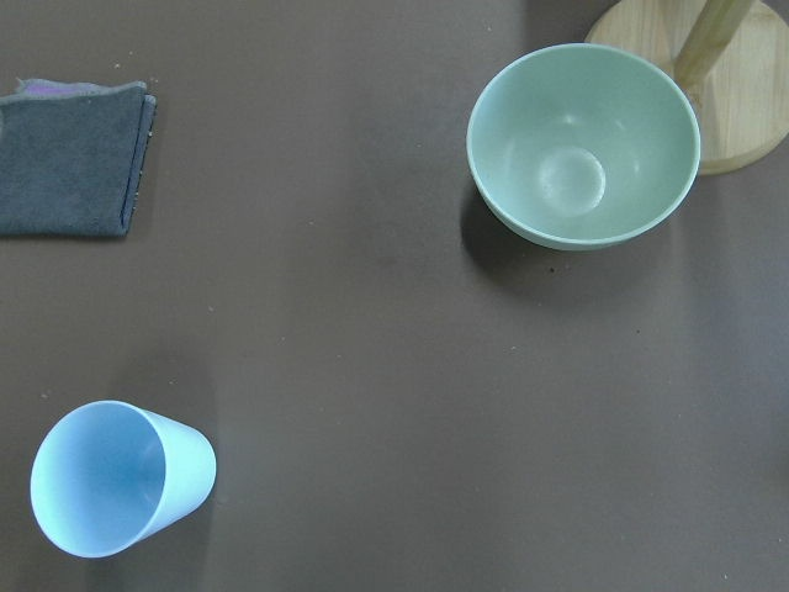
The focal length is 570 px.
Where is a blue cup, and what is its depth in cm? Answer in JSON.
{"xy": [121, 469], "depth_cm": 35.9}
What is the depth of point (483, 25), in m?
0.43
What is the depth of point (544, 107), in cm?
38.1
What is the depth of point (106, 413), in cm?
31.5
